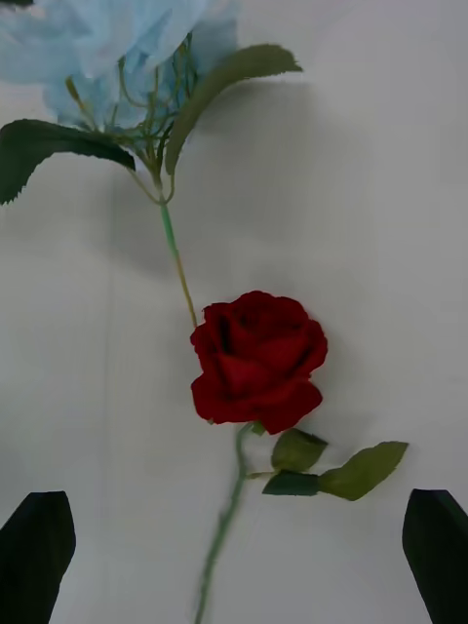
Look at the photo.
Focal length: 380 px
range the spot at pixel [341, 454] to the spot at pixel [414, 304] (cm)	12.3
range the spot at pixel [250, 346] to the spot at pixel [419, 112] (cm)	18.2
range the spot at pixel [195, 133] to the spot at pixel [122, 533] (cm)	35.5
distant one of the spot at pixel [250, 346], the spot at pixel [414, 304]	spot at pixel [414, 304]
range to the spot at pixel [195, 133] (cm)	27.9
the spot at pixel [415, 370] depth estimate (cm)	26.4
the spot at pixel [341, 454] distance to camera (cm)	28.6
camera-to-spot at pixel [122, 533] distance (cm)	35.5
